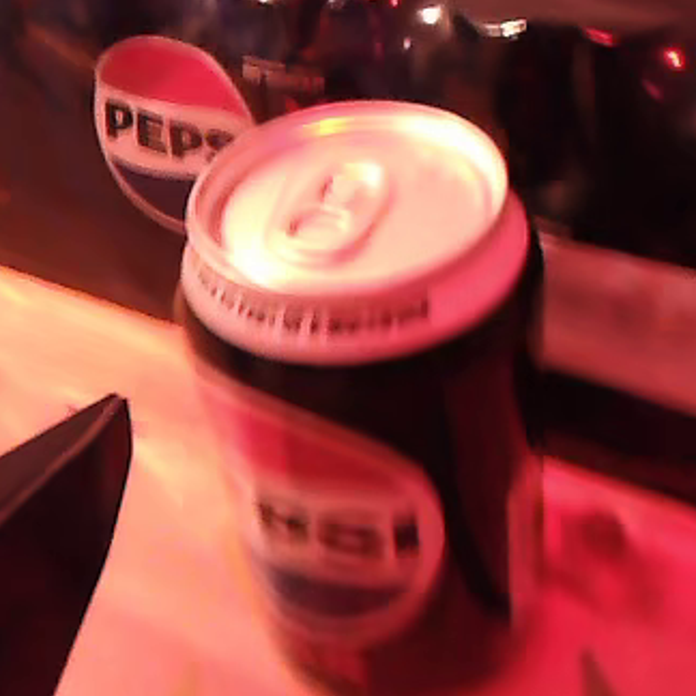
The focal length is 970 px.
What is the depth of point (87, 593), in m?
0.116
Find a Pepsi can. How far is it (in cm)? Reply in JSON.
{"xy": [361, 273], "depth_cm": 14.8}
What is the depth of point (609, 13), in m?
0.201
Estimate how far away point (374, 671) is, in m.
0.196
